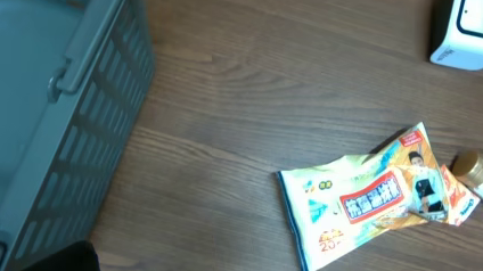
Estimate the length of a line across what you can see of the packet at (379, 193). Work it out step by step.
Physical size ≈ 20.6 cm
Endpoints: (291, 224), (441, 172)
Size in pixels = √((441 - 291)² + (224 - 172)²) = 159 px
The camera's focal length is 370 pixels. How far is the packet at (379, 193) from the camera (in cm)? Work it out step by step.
Depth = focal length · physical size / size in pixels = 370 · 20.6 / 159 = 47.9 cm
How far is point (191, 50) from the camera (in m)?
0.515
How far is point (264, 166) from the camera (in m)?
0.501
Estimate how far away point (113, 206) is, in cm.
46.5
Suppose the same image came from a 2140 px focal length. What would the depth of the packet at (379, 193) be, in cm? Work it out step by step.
Depth = focal length · physical size / size in pixels = 2140 · 20.6 / 159 = 277.3 cm
